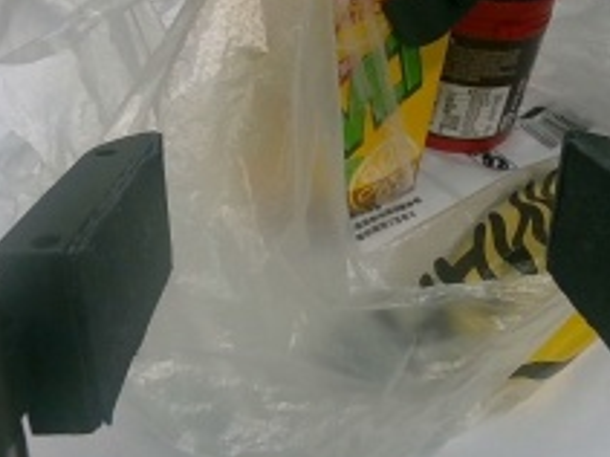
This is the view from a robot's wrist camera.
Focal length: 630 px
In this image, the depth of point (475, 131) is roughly 279 mm.
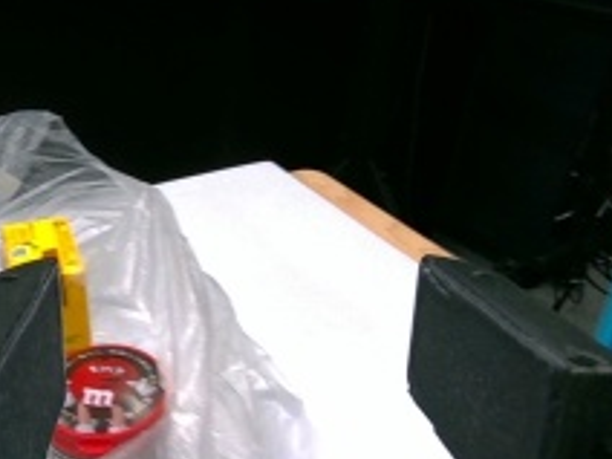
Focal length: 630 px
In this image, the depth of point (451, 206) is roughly 1835 mm.
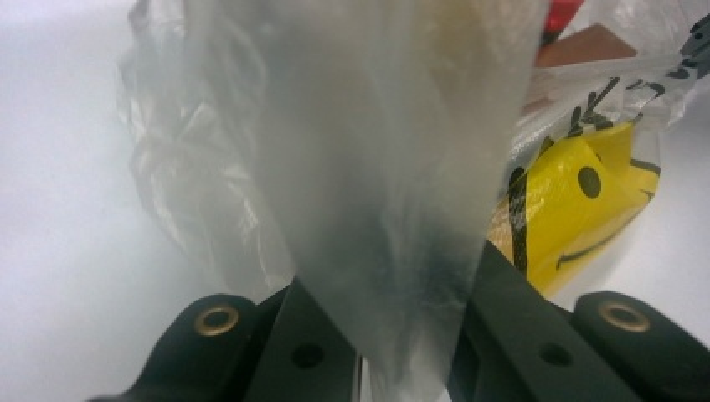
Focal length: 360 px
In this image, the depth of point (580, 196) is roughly 130 mm.
